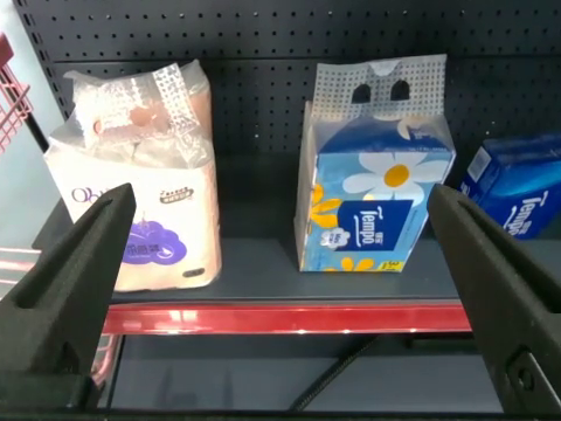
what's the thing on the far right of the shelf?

a dark blue tempo pack

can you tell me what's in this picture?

a gripper's two dark fingers are in front of a black shelf with a red front edge, which holds a pale pink pack with a purple logo, a light blue tempo pack with flowers on it and a dark blue tempo pack.

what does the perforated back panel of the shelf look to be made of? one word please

metal

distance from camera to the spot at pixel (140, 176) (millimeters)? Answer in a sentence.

The spot at pixel (140, 176) lies at roughly 359 millimetres from the camera.

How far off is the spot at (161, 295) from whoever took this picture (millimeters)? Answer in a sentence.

The scene depth at the spot at (161, 295) is 467 millimetres.

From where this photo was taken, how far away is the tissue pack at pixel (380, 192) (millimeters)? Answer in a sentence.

The tissue pack at pixel (380, 192) lies at roughly 406 millimetres from the camera.

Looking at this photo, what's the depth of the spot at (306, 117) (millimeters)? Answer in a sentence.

In this image, the depth of the spot at (306, 117) is roughly 417 millimetres.

